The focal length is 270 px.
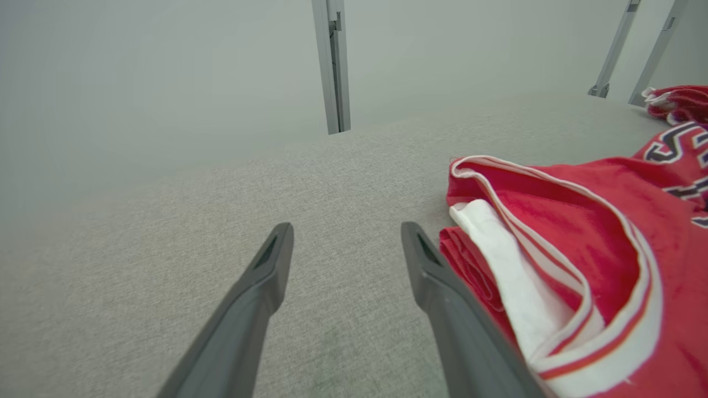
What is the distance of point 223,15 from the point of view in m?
0.456

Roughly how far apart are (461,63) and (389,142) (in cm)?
51.9

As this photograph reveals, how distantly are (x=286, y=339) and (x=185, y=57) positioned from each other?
1.712 ft

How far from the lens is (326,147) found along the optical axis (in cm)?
34.5

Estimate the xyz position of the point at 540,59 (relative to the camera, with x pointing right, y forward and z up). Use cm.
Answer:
(55.7, 79.6, 40.4)

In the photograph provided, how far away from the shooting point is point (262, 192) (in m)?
0.262

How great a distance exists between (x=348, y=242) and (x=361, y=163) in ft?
0.393

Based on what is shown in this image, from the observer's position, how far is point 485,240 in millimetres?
158

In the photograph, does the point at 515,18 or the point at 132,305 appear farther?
the point at 515,18

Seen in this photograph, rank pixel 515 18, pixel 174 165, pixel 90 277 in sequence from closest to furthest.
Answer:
pixel 90 277 → pixel 174 165 → pixel 515 18

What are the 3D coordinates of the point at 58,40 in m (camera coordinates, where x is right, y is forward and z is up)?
(-0.452, 0.384, 0.237)

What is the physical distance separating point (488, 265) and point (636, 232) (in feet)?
0.291

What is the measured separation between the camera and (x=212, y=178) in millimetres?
303

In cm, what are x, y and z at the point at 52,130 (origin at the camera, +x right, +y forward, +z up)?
(-52.0, 44.1, 11.0)

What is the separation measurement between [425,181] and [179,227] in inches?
8.69

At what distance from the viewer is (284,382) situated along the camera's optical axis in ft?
0.430

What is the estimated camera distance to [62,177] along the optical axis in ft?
1.585

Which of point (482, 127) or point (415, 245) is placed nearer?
point (415, 245)

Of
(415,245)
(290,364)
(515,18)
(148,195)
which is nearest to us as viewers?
(415,245)

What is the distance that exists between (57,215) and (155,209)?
0.126 metres

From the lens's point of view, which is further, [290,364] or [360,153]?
[360,153]

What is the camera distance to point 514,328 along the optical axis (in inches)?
5.08

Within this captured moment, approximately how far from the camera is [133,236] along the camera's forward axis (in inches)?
8.94
